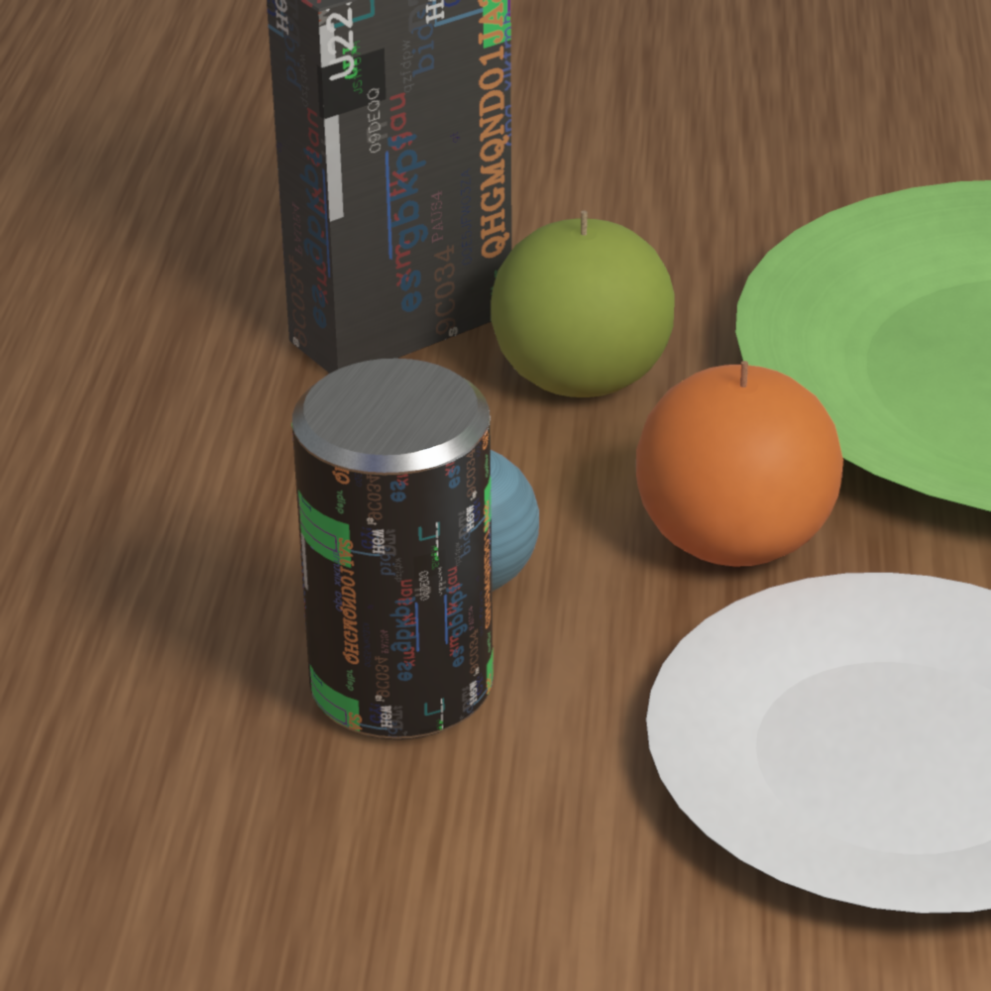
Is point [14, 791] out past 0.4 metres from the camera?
Yep

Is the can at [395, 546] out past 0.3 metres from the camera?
Yep

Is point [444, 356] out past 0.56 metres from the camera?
Yep

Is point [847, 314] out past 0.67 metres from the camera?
Yep

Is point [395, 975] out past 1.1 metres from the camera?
Nope

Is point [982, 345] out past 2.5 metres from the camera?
Nope

